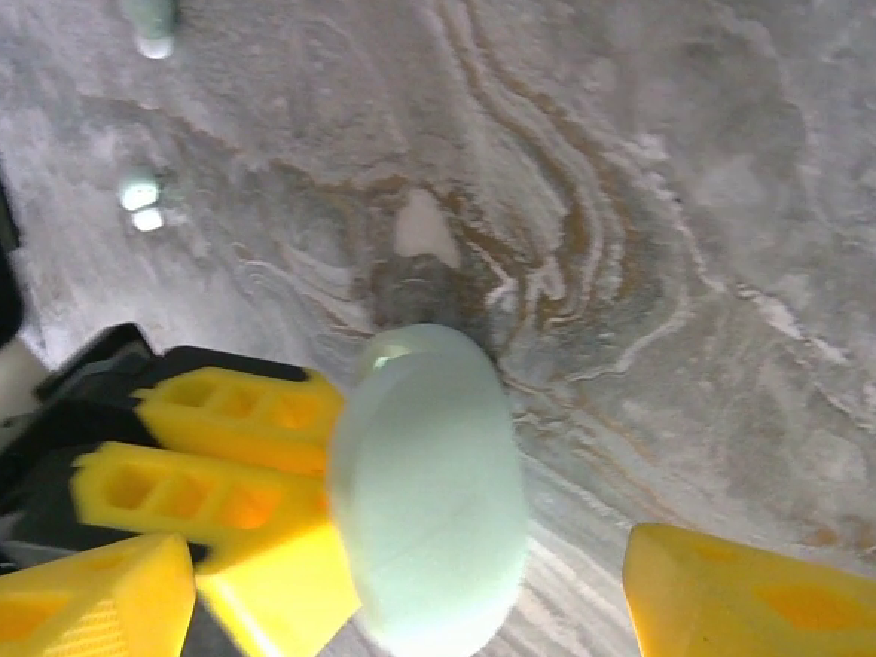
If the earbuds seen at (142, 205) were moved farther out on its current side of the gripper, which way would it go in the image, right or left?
left
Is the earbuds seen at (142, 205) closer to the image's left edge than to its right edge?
yes
